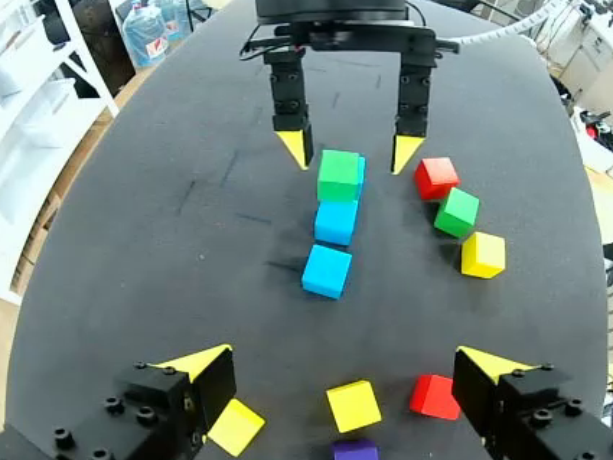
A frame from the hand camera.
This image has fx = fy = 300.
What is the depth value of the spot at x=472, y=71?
~38 cm

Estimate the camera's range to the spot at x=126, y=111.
~35 cm

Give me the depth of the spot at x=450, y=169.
~26 cm

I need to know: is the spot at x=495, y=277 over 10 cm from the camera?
yes

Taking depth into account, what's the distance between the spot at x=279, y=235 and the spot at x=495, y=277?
~21 cm

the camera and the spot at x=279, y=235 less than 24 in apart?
yes

